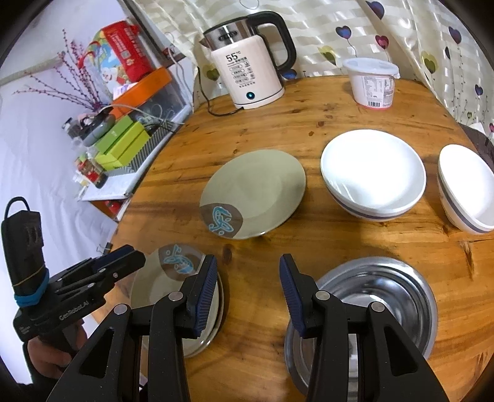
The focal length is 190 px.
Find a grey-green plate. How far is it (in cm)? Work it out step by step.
Pixel: (256, 190)
Edge pixels: (204, 222), (301, 165)
Size in pixels = sqrt((301 - 204)^2 + (222 - 165)^2) = 113 px
True size ≈ 14.7 cm
Depth = focal length * true size / size in pixels = 190 * 14.7 / 113 = 24.7 cm
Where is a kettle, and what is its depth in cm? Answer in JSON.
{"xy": [242, 57], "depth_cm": 32.1}
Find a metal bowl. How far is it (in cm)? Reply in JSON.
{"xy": [362, 281], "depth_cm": 13.1}
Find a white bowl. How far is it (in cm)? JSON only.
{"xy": [373, 173], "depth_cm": 17.6}
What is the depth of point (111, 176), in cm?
61.8
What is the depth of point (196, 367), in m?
0.16
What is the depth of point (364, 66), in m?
0.22
